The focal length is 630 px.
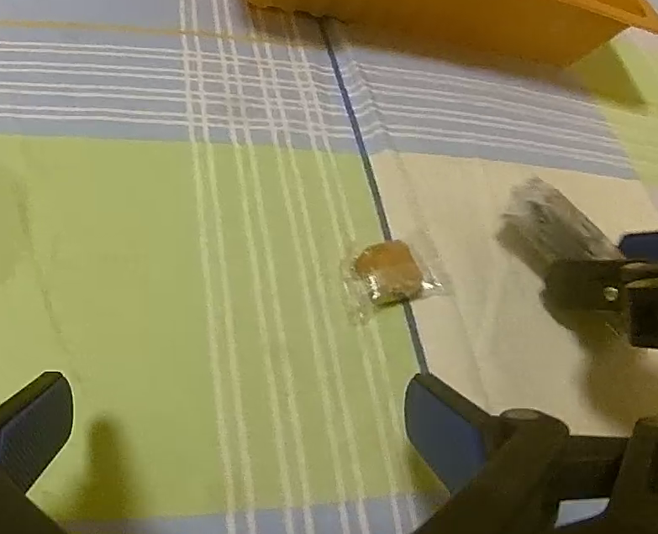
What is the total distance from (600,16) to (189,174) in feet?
0.800

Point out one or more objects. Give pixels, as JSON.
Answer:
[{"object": "small clear-wrapped brown candy", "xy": [390, 270]}]

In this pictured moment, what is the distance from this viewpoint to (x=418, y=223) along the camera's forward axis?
10.25 inches

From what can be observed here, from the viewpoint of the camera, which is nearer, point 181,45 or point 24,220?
point 24,220

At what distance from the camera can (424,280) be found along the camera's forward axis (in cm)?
24.5

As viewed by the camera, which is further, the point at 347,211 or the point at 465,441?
the point at 347,211

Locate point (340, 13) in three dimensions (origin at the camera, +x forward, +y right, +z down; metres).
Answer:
(0.319, 0.009, -0.136)

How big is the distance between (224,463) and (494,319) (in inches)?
4.73

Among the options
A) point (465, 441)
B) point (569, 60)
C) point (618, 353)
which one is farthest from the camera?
point (569, 60)

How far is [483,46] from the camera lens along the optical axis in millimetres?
346

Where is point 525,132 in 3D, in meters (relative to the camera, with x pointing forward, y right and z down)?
(0.319, 0.106, -0.070)

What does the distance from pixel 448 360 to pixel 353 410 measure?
44 millimetres

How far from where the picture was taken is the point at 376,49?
321mm

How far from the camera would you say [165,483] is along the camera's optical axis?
6.83 inches

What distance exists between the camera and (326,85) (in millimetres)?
296

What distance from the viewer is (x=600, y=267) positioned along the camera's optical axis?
215 millimetres

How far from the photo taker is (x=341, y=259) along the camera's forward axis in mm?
239

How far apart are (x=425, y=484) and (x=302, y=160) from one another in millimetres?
140
